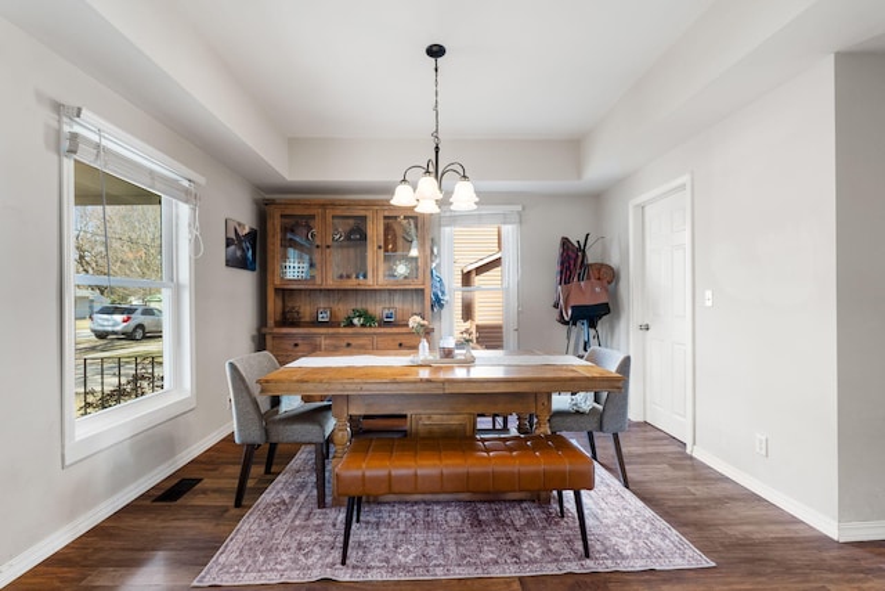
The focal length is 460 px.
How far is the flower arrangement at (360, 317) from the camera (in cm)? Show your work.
Edge pixels: (342, 321), (377, 321)
True size ≈ 35.7 cm
Size in the image = 377 − 342 = 35 px
Depth = focal length × true size / size in the image = 460 × 35.7 / 35 = 469.2 cm
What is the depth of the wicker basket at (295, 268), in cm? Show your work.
Edge pixels: (280, 269), (310, 269)
True size ≈ 29.5 cm
Size in the image = 310 − 280 = 30 px
Depth = focal length × true size / size in the image = 460 × 29.5 / 30 = 452.3 cm
